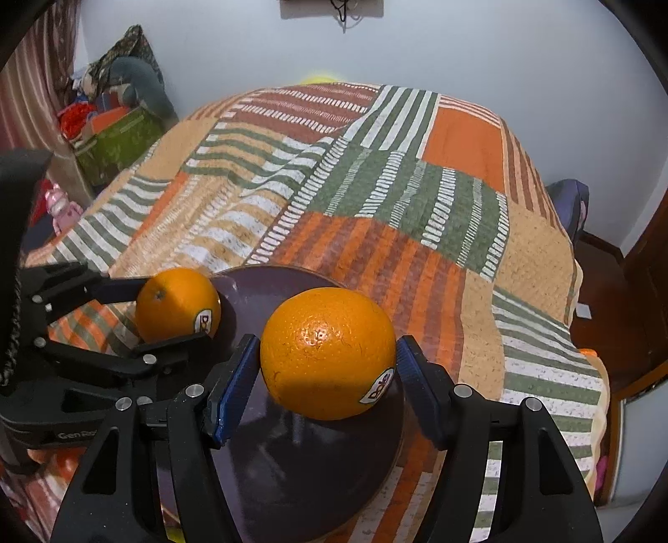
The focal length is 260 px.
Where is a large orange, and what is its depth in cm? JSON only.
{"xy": [328, 342], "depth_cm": 10.1}
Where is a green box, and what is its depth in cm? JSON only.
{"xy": [126, 138], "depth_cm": 89.0}
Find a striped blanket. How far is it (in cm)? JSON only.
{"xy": [409, 196], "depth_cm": 22.8}
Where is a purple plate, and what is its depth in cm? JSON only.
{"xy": [295, 475], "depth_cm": 11.0}
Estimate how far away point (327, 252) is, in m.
0.20
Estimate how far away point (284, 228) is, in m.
0.23
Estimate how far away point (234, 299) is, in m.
0.18
